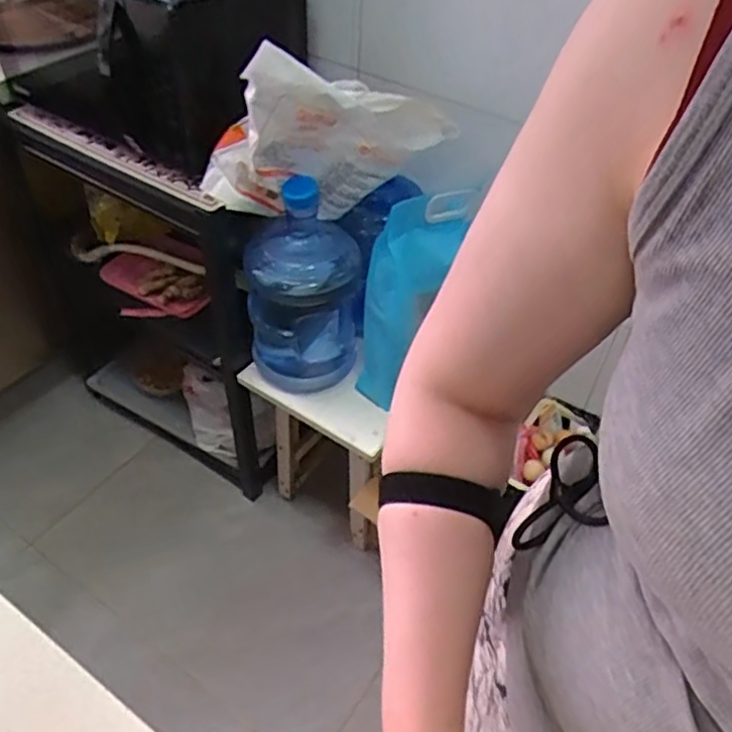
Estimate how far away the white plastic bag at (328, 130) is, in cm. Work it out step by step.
Opposite edges: (252, 56), (456, 135)
Real size ≈ 33.8 cm
Size in the image = sqrt((456 - 252)^2 + (135 - 56)^2) = 219 px
Focal length ≈ 660 px
Distance from the camera = focal length * real size / size in the image = 660 * 33.8 / 219 = 101.9 cm
